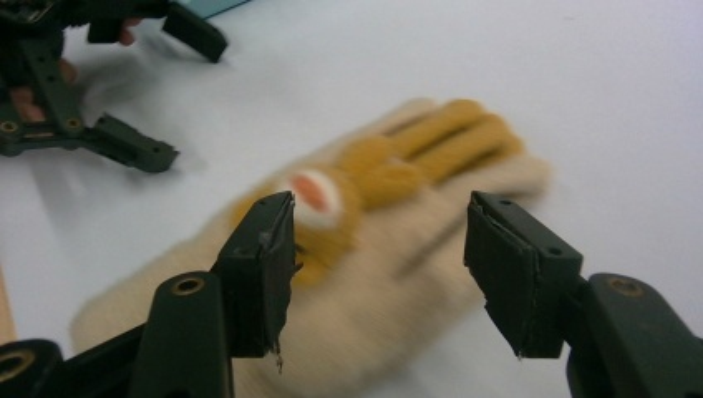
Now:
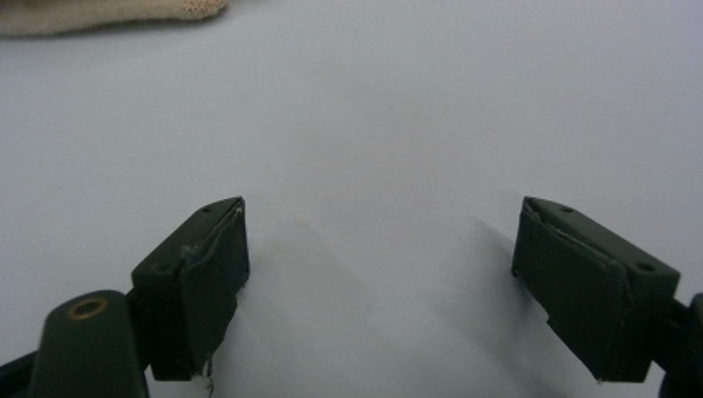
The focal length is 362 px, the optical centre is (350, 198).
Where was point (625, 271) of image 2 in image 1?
on the gripper
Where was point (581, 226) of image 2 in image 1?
on the gripper
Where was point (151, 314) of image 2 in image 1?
on the gripper
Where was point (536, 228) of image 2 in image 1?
on the gripper
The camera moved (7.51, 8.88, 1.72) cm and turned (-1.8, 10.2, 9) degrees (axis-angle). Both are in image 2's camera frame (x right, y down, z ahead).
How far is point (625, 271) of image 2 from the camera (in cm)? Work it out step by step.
Same point in image 1: it moves with the camera, so can't triangulate
Estimated depth ≈ 6.7 cm
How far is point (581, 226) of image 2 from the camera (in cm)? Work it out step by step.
Same point in image 1: it moves with the camera, so can't triangulate
Estimated depth ≈ 8.1 cm
